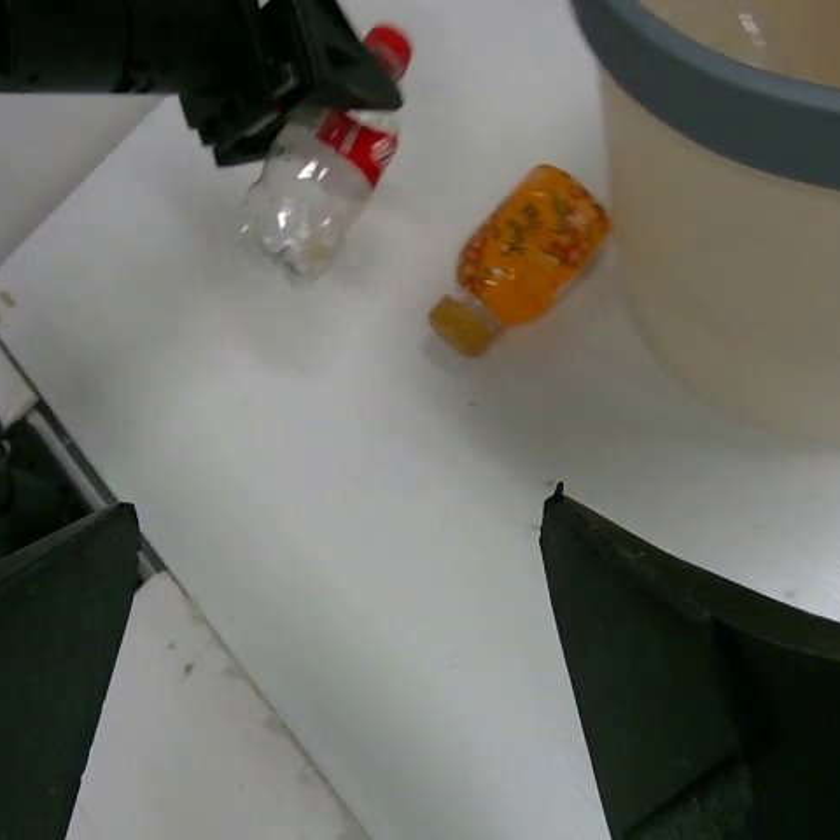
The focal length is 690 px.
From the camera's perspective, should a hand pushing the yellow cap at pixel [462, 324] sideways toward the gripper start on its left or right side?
right
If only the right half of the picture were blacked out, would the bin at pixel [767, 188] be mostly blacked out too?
yes
